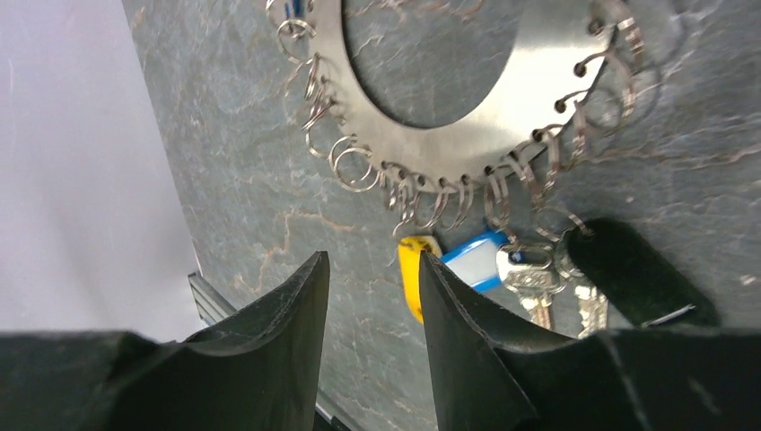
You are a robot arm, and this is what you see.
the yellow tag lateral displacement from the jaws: 1.8 cm right
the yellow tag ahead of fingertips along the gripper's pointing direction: 2.3 cm
